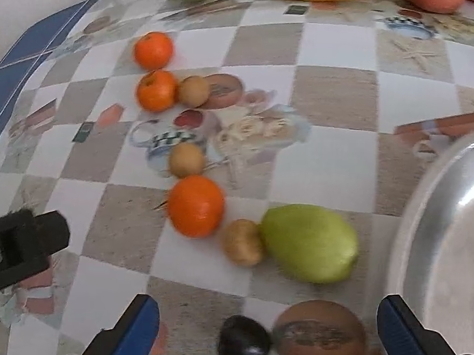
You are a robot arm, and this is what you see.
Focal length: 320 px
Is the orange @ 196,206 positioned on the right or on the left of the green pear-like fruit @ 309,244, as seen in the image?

left

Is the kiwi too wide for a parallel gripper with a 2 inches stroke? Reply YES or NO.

NO.

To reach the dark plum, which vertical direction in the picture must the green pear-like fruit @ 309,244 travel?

down

